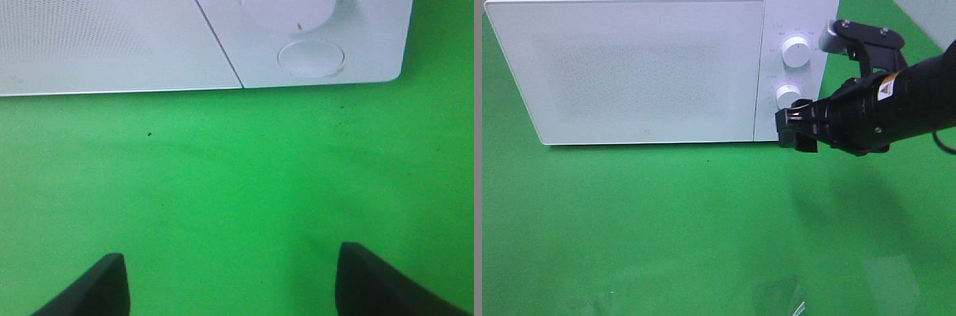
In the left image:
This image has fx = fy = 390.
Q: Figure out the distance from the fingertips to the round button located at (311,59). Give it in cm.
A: ~12 cm
